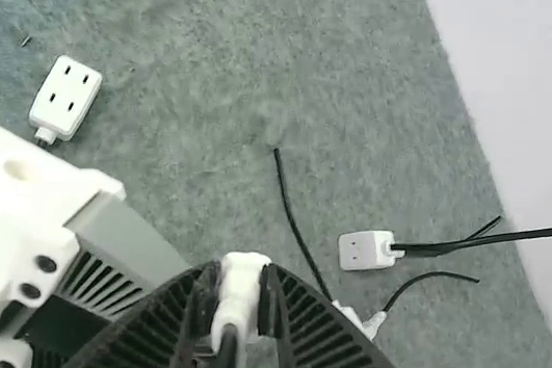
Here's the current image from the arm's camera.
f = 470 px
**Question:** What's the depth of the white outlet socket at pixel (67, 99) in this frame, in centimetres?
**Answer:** About 30.5 cm.

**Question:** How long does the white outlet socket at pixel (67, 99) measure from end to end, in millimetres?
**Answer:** About 56 mm.

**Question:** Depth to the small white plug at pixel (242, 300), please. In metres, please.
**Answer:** About 0.119 m.

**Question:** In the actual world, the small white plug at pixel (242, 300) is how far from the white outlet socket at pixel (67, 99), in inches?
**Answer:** About 9.5 in.

